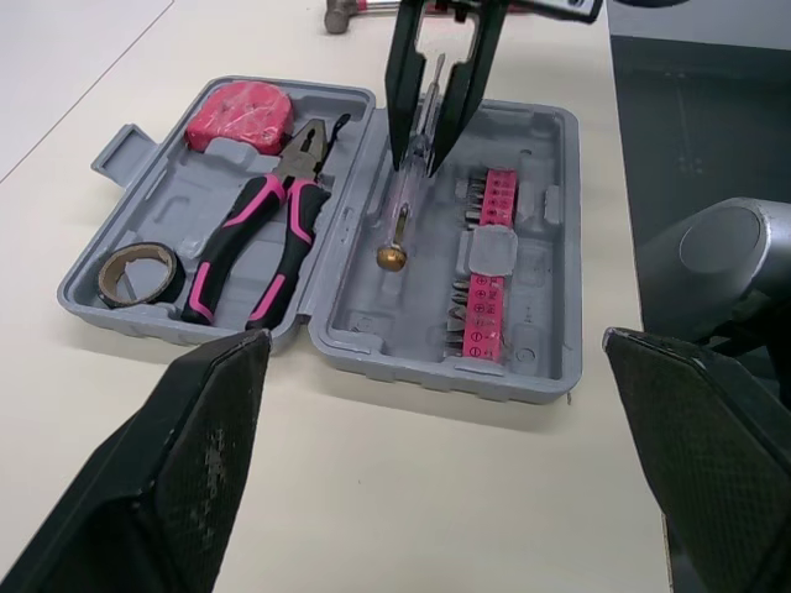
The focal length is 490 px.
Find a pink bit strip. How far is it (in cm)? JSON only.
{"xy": [487, 289], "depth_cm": 22.9}
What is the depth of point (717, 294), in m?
0.34
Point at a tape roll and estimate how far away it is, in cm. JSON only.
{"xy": [166, 293], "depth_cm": 23.6}
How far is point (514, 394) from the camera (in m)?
0.21
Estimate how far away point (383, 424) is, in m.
0.22
